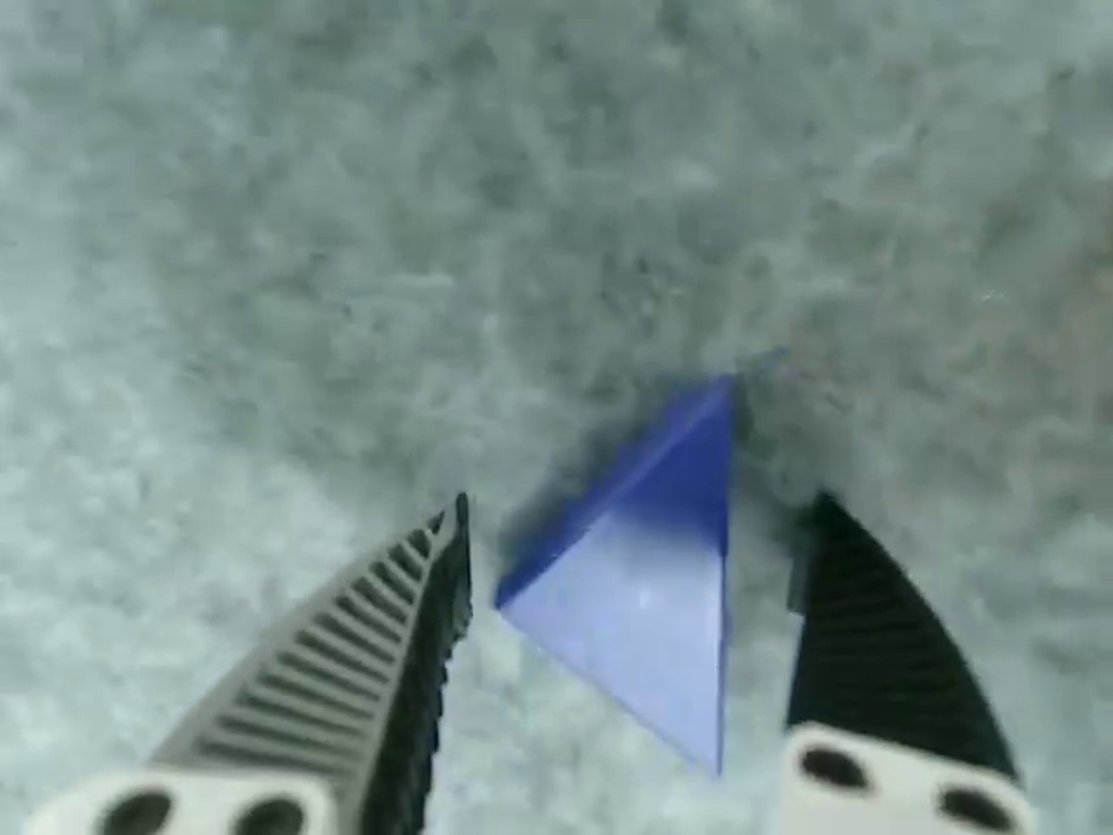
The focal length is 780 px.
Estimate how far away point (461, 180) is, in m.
0.109
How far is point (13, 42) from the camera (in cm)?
10.5
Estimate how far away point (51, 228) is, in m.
0.114
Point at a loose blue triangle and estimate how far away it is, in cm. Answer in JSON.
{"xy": [644, 592], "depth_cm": 12.0}
